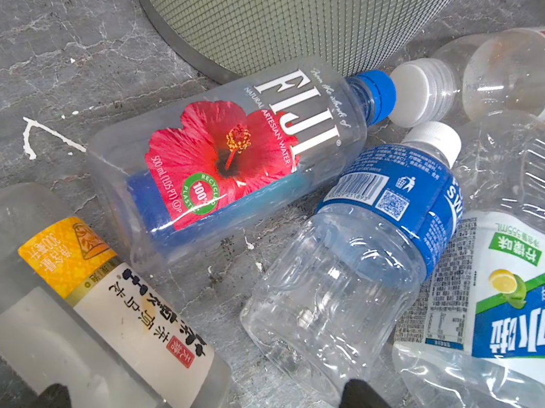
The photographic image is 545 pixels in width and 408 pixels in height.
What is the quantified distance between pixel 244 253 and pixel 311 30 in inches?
4.79

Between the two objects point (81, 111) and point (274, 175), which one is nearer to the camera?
point (274, 175)

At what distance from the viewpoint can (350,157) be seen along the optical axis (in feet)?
0.62

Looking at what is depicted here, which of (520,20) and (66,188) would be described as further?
(520,20)

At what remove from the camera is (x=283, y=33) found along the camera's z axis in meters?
0.20

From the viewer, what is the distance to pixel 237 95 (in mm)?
162

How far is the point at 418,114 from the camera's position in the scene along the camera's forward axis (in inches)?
9.84

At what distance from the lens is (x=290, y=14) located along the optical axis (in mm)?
191

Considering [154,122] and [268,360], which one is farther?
[268,360]

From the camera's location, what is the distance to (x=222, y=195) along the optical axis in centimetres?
14.7

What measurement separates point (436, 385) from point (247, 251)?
0.395 ft

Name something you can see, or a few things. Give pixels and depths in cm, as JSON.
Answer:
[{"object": "yellow-labelled bottle", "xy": [86, 310], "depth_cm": 12.0}, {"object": "Fiji bottle", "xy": [222, 165], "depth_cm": 14.8}]

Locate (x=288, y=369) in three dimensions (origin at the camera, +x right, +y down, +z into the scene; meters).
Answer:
(0.007, 0.081, 0.188)

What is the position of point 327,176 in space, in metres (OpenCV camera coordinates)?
(0.027, -0.013, 0.190)

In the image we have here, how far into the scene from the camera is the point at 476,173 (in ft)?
0.75

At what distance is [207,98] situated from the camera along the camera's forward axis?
0.521 ft

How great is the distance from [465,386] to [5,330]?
211 millimetres

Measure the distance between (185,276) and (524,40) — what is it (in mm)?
253
